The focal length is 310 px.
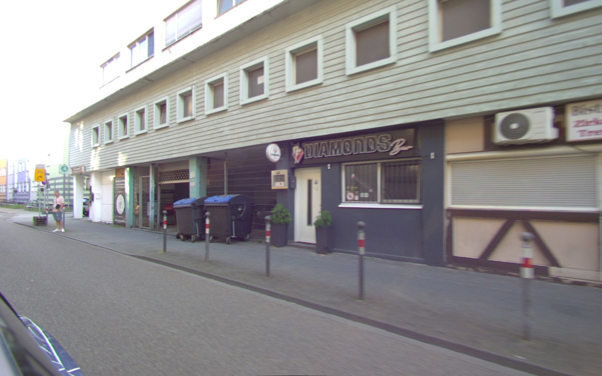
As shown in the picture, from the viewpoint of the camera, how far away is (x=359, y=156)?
292 inches

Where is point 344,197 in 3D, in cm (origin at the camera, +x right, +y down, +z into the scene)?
(120, 25, 783)

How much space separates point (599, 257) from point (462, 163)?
8.07 ft

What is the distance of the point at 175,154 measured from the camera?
12.2m

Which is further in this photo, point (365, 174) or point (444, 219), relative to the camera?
point (365, 174)

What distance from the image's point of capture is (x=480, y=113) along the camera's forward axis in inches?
227

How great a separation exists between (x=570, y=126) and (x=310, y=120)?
507 centimetres

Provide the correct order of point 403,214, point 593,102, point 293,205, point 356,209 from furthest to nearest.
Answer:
1. point 293,205
2. point 356,209
3. point 403,214
4. point 593,102

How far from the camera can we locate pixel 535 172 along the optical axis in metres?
5.42

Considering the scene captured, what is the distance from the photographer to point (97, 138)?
17393mm

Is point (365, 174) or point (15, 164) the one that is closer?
point (365, 174)

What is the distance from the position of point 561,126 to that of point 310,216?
5530 mm

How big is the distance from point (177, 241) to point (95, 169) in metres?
10.4

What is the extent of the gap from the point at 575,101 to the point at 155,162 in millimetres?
13770

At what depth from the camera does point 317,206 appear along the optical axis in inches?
334

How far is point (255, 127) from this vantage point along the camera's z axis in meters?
9.24

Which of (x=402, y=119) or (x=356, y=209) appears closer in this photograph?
(x=402, y=119)

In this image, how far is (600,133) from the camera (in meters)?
4.73

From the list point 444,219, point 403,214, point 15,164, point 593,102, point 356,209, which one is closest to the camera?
point 593,102

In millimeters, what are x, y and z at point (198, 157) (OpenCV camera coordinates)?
(-3707, -1083, 11855)

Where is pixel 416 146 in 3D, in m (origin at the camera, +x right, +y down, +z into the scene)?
(2.55, -0.83, 6.65)

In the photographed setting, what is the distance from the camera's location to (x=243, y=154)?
1119 cm

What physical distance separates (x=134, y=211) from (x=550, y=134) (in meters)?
16.2
